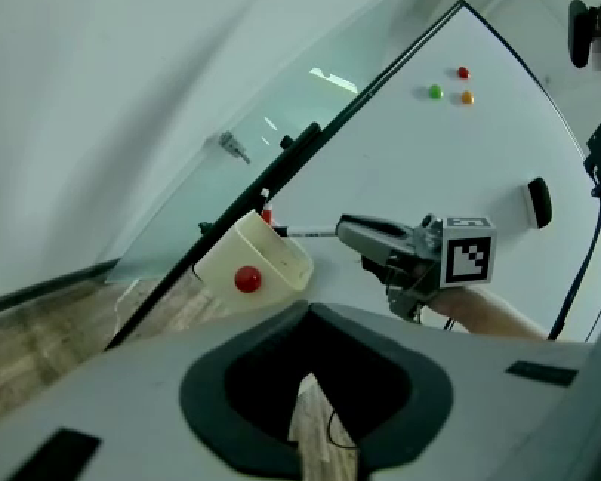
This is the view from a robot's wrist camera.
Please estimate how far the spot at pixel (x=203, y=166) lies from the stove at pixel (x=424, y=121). no stove in view
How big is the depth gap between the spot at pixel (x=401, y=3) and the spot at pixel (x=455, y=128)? 56 cm
